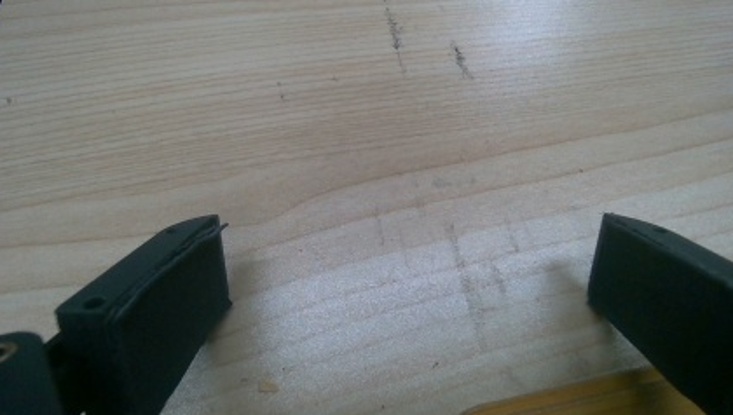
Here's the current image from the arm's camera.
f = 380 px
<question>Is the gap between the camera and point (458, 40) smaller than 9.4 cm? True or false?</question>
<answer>False.</answer>
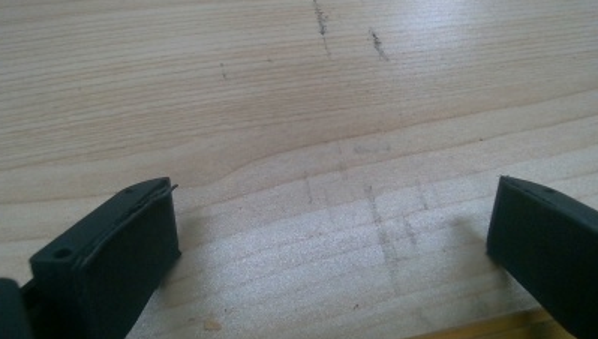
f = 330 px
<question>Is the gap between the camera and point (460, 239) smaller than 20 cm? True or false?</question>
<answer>True.</answer>
